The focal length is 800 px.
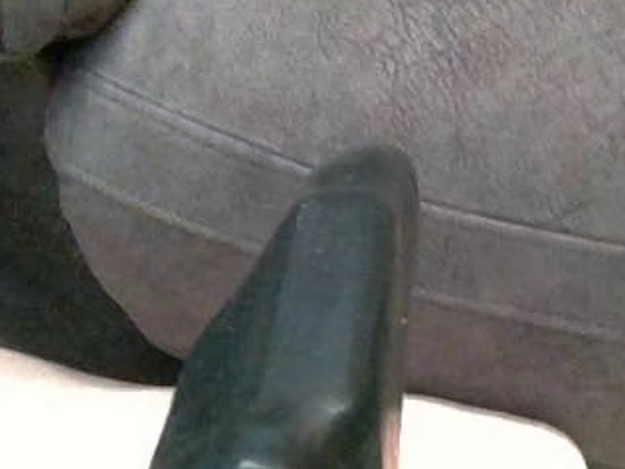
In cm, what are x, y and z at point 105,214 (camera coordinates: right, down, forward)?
(-8.2, -0.9, 33.6)

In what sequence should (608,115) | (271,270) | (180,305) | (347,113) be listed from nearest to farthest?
(271,270), (608,115), (347,113), (180,305)

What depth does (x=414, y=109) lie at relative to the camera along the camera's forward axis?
27.2 centimetres

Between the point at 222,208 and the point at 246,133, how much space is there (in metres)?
0.032

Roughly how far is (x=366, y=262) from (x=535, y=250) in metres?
0.213

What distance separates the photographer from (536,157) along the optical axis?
257 millimetres

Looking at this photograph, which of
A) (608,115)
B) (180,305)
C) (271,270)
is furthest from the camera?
(180,305)

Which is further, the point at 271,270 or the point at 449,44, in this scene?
the point at 449,44

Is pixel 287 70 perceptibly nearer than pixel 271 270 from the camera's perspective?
No

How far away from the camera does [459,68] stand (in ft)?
0.877

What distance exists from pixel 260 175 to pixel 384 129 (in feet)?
0.167

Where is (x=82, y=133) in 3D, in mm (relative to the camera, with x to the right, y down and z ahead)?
(-88, -40, 321)

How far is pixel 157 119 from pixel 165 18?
0.040 meters

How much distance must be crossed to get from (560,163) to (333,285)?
0.682 ft

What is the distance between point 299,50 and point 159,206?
3.27 inches

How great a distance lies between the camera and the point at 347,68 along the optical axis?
0.925ft

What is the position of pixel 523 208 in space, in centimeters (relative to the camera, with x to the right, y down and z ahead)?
(7.1, -0.9, 26.3)

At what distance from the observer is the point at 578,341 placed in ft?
0.932

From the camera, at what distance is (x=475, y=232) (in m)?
0.274

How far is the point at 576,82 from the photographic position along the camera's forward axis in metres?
0.252

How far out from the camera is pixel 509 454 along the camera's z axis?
274 millimetres

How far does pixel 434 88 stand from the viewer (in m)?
0.270

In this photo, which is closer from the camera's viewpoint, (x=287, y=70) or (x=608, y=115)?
(x=608, y=115)
